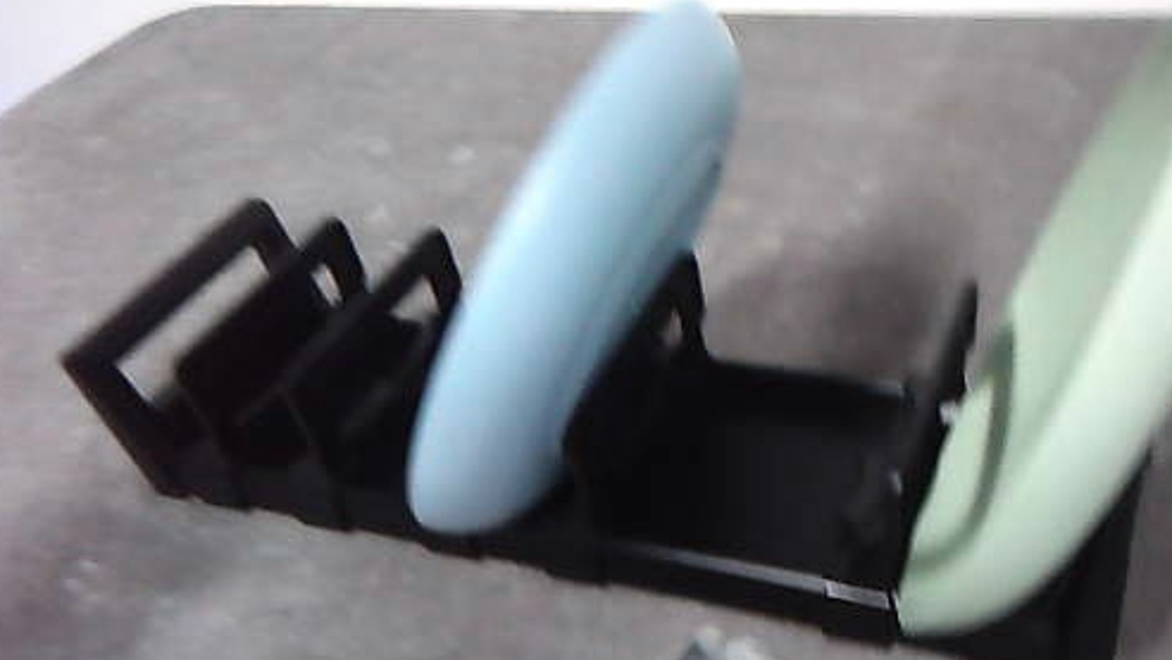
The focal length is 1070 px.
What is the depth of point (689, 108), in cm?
30.6
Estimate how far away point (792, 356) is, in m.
0.477
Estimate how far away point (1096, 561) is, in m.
0.292
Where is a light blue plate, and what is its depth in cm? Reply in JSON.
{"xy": [620, 184], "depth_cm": 28.2}
